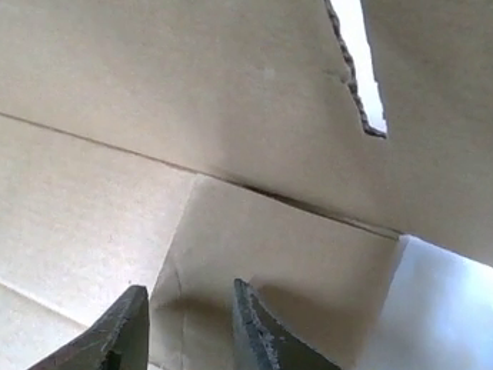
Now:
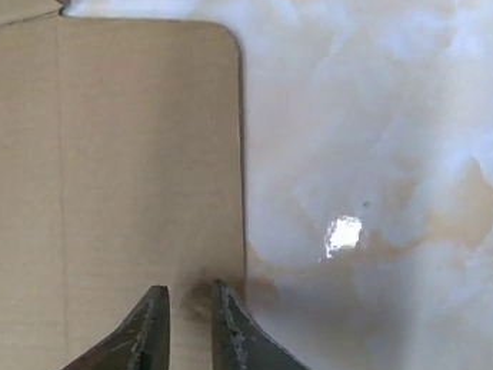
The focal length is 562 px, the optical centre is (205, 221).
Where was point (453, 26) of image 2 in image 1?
out of view
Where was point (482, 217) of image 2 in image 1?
out of view
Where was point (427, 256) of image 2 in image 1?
out of view
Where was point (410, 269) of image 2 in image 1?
out of view
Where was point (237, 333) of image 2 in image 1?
on the gripper
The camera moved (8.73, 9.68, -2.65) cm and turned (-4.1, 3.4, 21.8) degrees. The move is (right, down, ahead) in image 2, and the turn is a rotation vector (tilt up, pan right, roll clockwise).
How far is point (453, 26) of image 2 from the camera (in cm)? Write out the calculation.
Same point in image 1: out of view, so can't triangulate
Depth by eye ≈ 13.5 cm
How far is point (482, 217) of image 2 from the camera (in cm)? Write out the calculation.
Same point in image 1: out of view, so can't triangulate
Depth by eye ≈ 13.2 cm
